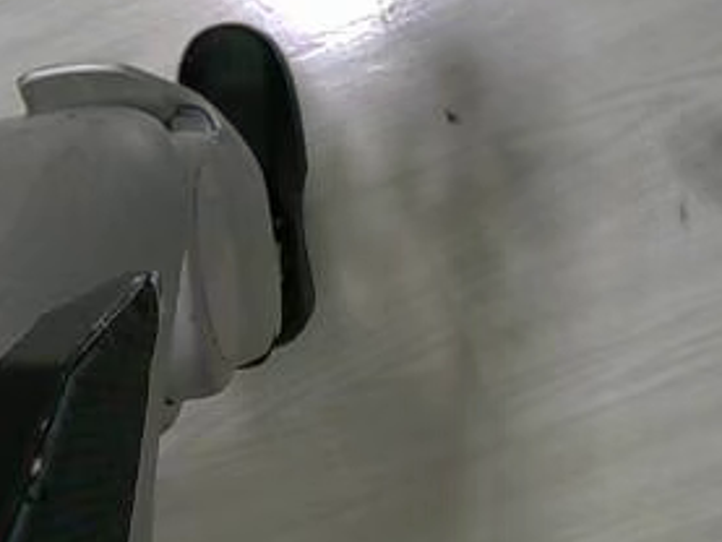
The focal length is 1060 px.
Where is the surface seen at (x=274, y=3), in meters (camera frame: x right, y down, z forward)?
(-0.049, -0.151, 0.589)

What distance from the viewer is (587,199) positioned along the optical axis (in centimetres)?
61.2

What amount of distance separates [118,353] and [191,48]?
1.655 ft

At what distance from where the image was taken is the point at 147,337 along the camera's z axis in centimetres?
11.1

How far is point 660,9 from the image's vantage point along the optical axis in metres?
0.588

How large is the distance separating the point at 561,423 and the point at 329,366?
14.3 centimetres

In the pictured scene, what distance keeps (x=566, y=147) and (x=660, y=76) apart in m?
0.067

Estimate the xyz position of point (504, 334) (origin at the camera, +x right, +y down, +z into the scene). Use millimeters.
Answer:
(85, 37, 632)

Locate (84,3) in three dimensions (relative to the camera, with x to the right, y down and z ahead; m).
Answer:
(-0.154, -0.150, 0.584)

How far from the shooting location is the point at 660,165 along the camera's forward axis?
1.995ft

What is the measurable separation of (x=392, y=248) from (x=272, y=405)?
0.118 m

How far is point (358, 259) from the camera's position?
0.622 m

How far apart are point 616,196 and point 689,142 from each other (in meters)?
0.053

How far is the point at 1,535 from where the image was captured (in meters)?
0.075

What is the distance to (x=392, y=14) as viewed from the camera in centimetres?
58.9

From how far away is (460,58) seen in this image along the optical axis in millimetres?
594

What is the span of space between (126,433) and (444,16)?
0.518 meters

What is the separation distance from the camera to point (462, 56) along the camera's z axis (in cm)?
59.4
